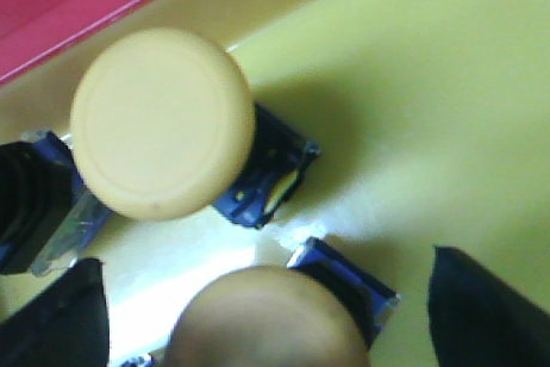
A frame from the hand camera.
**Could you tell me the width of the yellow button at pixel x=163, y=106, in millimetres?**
37 mm

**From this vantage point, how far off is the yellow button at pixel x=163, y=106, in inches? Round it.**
4 in

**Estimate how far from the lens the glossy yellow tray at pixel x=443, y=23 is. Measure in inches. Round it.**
7 in

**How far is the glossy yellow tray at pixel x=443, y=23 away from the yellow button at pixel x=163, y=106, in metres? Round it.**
0.10 m

